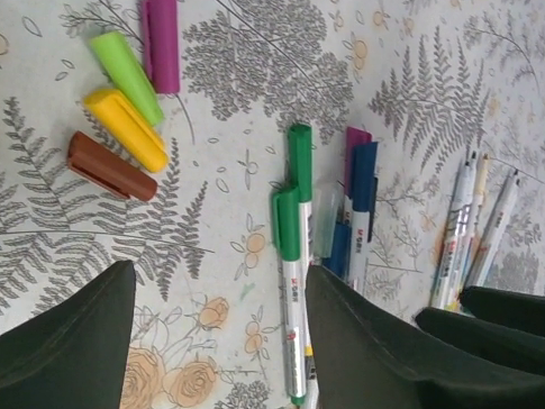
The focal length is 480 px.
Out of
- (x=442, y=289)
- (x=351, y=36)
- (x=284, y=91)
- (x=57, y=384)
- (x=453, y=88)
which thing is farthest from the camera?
(x=442, y=289)

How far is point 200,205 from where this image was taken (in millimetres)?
235

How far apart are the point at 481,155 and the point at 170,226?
0.989 ft

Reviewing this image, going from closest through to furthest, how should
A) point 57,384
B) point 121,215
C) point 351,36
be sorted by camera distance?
1. point 57,384
2. point 121,215
3. point 351,36

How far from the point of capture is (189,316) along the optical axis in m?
0.243

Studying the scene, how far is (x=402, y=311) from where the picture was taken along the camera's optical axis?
384mm

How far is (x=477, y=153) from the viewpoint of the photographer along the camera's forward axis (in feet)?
1.328

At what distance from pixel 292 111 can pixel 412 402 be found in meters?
0.215

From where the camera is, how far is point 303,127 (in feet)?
0.866

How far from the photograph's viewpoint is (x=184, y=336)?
0.797 feet

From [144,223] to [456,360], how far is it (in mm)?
163

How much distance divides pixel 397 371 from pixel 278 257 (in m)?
0.207

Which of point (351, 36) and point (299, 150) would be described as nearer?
point (299, 150)

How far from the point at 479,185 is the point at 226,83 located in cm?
26.9

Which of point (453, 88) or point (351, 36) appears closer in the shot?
point (351, 36)

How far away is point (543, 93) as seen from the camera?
484mm

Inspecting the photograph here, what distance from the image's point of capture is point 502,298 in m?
0.289

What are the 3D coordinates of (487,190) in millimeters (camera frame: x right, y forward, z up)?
(188, 443, 12)

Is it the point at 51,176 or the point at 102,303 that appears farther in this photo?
the point at 51,176

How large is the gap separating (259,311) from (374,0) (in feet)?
0.643

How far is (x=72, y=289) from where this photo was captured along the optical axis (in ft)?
0.649

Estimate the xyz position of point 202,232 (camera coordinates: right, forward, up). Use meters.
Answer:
(-0.035, 0.239, -0.014)

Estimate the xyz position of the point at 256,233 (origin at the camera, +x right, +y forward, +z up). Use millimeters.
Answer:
(-9, 264, -16)
